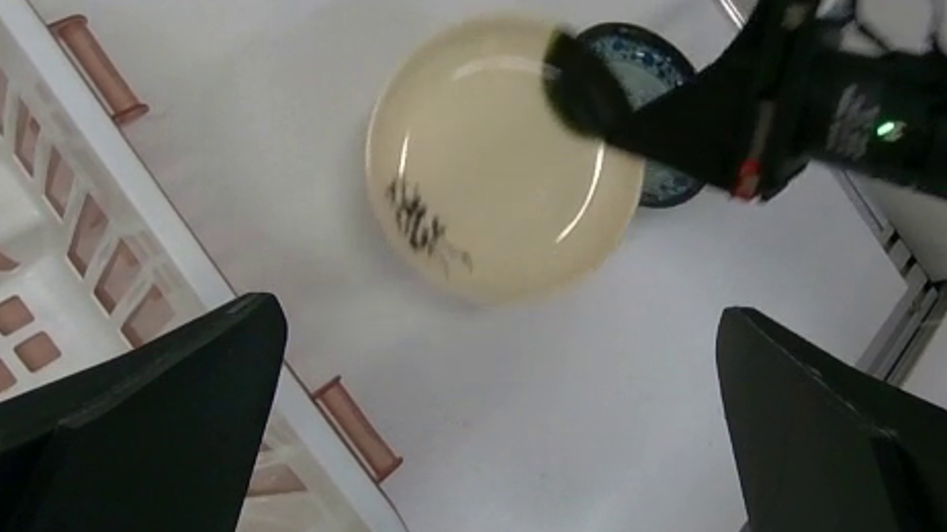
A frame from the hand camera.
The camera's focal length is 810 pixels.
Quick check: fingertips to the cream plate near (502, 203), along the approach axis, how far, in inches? Approximately 8.1 in.
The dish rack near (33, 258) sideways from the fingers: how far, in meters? 0.237 m left, more or less.
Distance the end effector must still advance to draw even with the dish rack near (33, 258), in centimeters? Around 15.1 cm forward.
